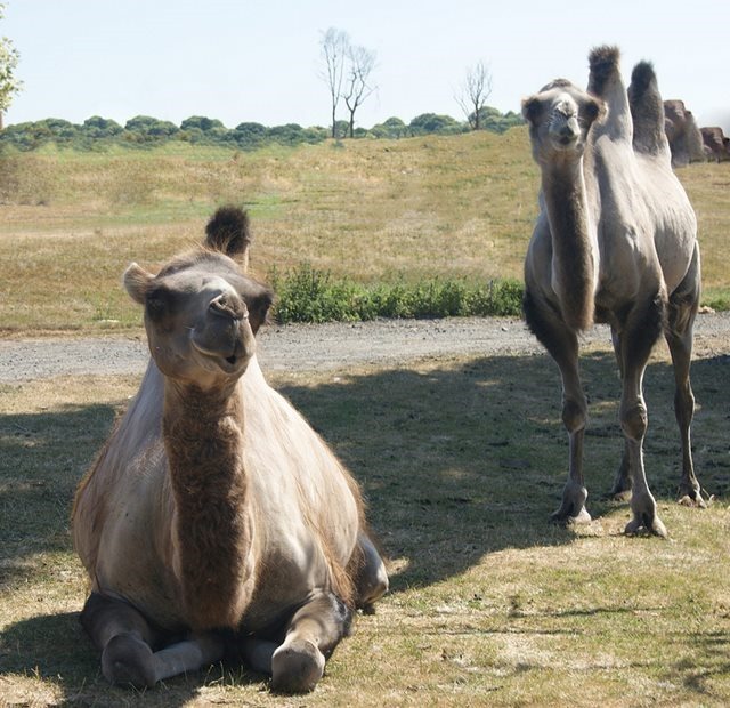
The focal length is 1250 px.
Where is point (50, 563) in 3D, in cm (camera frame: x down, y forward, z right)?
(104, 625, -156)

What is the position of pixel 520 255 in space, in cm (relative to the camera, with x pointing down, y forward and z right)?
(-218, 2778, 345)

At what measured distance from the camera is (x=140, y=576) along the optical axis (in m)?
4.63

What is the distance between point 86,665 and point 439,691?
133cm

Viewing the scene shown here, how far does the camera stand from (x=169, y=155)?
139ft

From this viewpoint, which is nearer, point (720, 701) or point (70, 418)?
point (720, 701)

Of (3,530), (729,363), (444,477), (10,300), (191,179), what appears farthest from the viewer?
(191,179)

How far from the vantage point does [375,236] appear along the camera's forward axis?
95.0 ft

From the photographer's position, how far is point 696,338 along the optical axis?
16.2 metres

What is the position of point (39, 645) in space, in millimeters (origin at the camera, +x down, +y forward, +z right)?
(1152, 4961, -1287)

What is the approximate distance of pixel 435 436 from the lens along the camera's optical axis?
396 inches

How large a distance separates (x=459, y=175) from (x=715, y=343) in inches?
1113

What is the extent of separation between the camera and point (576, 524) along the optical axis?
746 centimetres

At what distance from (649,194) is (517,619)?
3.64 m

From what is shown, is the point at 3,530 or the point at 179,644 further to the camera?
the point at 3,530

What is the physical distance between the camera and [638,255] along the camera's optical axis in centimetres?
744

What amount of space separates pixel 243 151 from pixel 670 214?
1500 inches

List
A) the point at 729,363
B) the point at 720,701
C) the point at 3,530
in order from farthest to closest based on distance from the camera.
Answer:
the point at 729,363 → the point at 3,530 → the point at 720,701

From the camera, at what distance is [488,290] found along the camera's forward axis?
19.4 meters

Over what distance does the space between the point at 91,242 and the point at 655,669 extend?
2080 centimetres

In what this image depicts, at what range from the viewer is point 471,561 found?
6520mm

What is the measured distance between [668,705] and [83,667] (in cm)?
212
